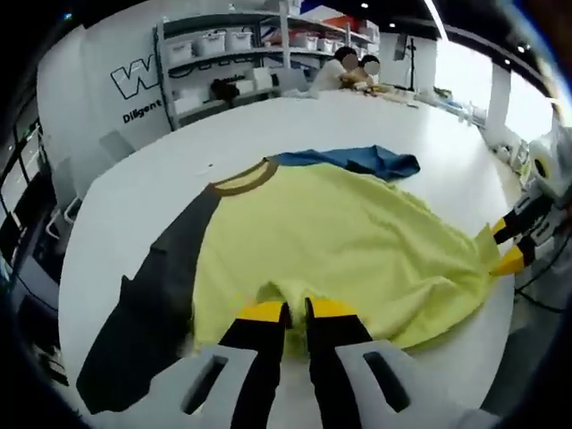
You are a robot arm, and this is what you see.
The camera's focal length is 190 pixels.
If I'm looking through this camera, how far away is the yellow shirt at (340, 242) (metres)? 0.204
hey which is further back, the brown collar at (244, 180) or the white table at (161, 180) white table
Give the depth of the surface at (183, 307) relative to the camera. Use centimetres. 14.0
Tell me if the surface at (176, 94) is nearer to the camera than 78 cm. Nope
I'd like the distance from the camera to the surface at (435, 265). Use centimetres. 15.3
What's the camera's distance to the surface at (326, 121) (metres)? 0.540
